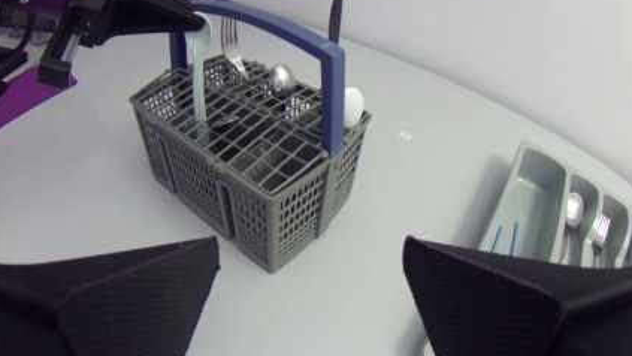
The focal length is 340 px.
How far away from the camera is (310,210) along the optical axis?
311mm

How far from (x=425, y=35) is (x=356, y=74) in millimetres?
192

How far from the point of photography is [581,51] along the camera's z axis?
0.465 metres

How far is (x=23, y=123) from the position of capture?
463mm

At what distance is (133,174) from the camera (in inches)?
15.97

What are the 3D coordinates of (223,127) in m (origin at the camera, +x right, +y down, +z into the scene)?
(-0.083, -0.044, 0.294)

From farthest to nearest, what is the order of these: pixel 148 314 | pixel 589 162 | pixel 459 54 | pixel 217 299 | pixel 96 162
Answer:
1. pixel 459 54
2. pixel 589 162
3. pixel 96 162
4. pixel 217 299
5. pixel 148 314

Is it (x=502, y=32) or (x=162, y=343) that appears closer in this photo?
(x=162, y=343)

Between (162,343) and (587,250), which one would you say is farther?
(587,250)

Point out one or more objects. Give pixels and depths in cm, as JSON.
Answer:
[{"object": "grey organizer", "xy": [523, 184], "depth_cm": 44.7}, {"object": "black knife", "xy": [333, 11], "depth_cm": 30.6}, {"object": "grey cutlery basket", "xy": [253, 168], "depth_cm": 26.0}]

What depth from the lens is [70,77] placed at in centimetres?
58.5

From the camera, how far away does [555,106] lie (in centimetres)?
56.2

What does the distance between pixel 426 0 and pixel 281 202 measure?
0.594 meters

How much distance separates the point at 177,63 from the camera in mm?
354

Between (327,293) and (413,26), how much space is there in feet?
1.987

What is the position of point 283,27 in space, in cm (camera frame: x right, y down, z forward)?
(-2.5, -11.3, 23.8)

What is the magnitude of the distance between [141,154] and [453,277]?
0.457m

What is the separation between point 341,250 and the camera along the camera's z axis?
0.356 m
